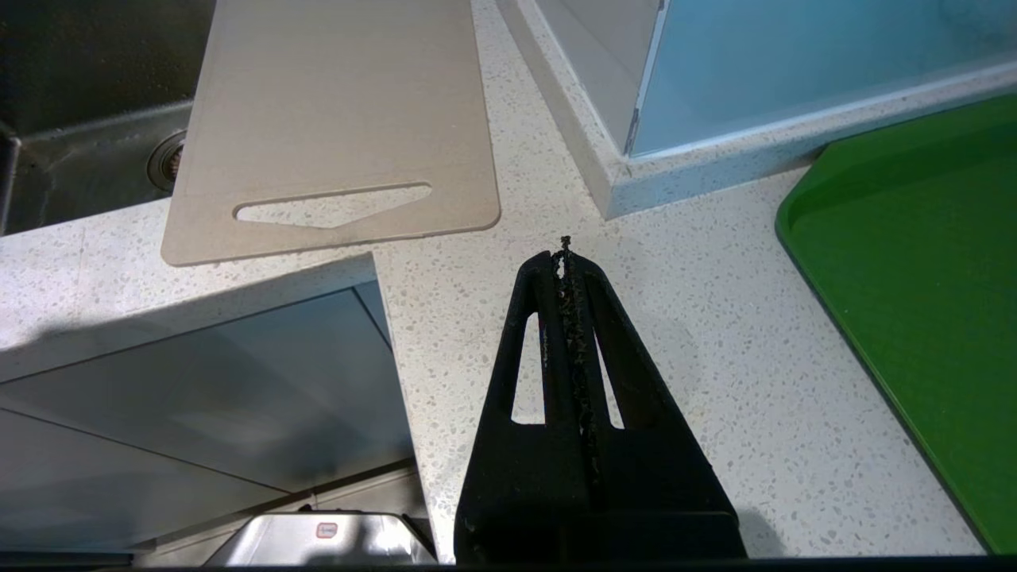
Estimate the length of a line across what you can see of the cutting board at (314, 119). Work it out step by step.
True size ≈ 23.7 cm
Edges: (187, 135), (484, 98)
Size in the image = √((484 − 187)² + (135 − 98)²) = 299 px
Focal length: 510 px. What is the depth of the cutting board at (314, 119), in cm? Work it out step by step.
Distance from the camera = focal length × true size ÷ size in the image = 510 × 23.7 ÷ 299 = 40.4 cm
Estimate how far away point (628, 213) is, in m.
0.36
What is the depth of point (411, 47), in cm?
43.5
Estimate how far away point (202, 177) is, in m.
0.38
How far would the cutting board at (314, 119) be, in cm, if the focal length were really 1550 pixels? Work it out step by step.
Distance from the camera = focal length × true size ÷ size in the image = 1550 × 23.7 ÷ 299 = 122.9 cm
